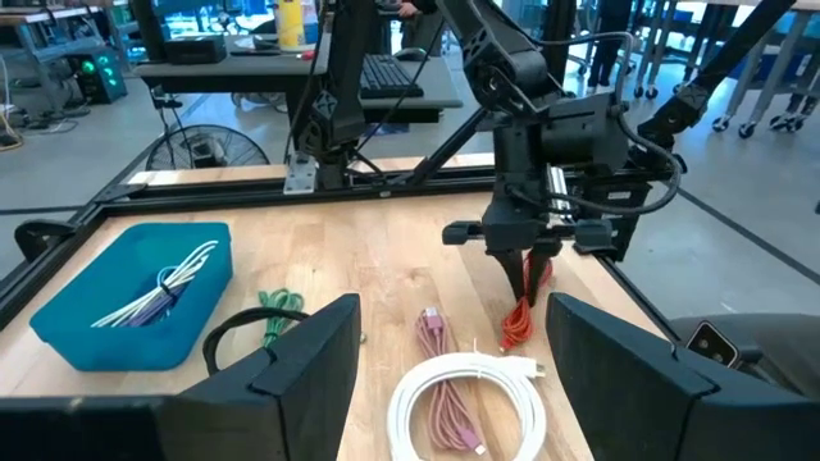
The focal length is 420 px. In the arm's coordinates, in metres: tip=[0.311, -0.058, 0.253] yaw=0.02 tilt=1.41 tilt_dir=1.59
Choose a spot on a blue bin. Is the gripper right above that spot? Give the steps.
Blue bin: at (149, 347)
Spot straight below the gripper: below the picture
Offset right in the picture ≈ -0.257 m
Offset up in the picture ≈ 0.197 m
Picture right, in the arm's axes = (cos(yaw), sin(yaw)) = (cos(0.02), sin(0.02)) = (1.000, 0.020)
Picture up, in the arm's axes = (-sin(yaw), cos(yaw)) = (-0.020, 1.000)
Move = offset right · picture right + offset up · picture up = -0.257 · (1.000, 0.020) + 0.197 · (-0.020, 1.000) = (-0.261, 0.192) m
Goal = tip + move = (0.311, -0.058) + (-0.261, 0.192) = (0.050, 0.134) m
Distance to move = √((-0.261)² + 0.192²) = 0.324 m
Lined up (within 0.02 m)? 0.324 ≥ 0.02, so no
